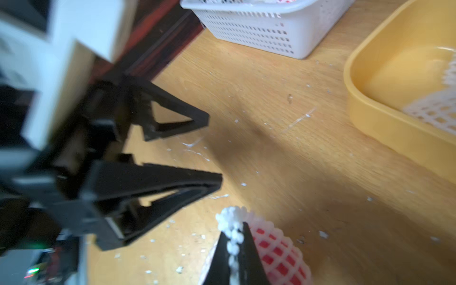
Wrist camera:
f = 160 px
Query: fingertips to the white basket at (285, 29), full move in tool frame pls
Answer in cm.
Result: right 7.8, up 12.1 and forward 21.4
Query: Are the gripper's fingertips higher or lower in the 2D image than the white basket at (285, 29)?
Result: lower
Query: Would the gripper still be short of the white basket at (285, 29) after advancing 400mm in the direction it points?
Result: no
